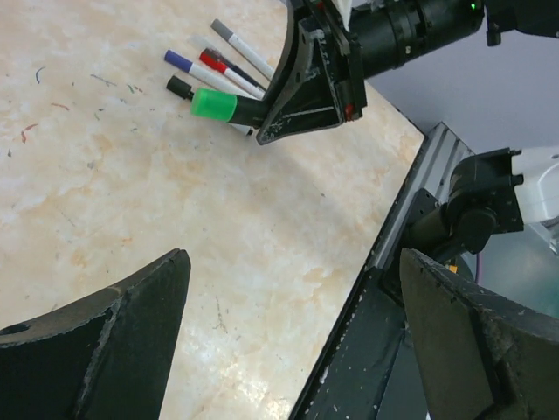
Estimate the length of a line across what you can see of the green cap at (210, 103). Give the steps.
Physical span ≈ 3.5 cm
Edge pixels: (192, 100), (234, 109)
Apparent span = √((234 − 192)² + (109 − 100)²) = 43 px
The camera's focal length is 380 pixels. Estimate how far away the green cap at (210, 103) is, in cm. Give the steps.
Distance from the camera = focal length × physical span / apparent span = 380 × 3.5 / 43 = 30.9 cm
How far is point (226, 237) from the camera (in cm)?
35.8
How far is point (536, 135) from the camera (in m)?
0.634
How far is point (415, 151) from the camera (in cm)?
60.8
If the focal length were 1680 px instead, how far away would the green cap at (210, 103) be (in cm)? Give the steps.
Distance from the camera = focal length × physical span / apparent span = 1680 × 3.5 / 43 = 136.7 cm
